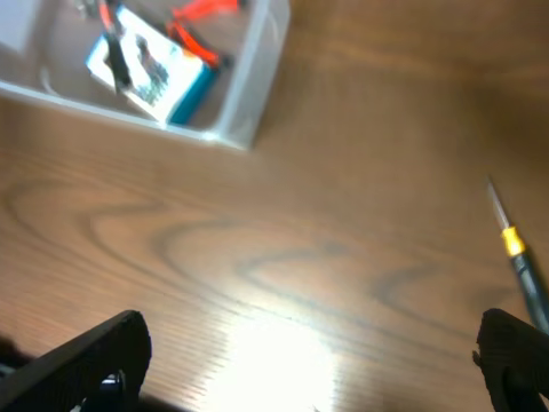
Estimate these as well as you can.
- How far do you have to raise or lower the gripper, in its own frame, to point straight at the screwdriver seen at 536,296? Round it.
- Shift 0.14 meters down.
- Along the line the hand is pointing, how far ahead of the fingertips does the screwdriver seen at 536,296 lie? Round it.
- 0.19 meters ahead.
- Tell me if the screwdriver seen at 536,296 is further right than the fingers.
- Yes.
